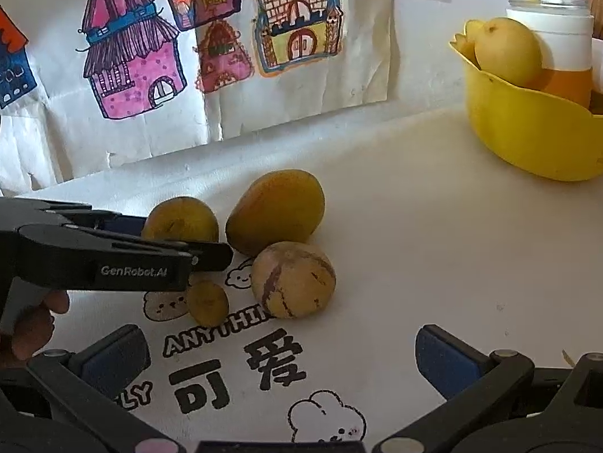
**how wide the small fruit at pixel 292,277 is?**
5.0 cm

**What's the distance from my viewpoint to the yellow fruit at pixel 506,47?**
25.7 cm

**How far away from the viewer does the small fruit at pixel 292,277 sit?**
23.7 cm

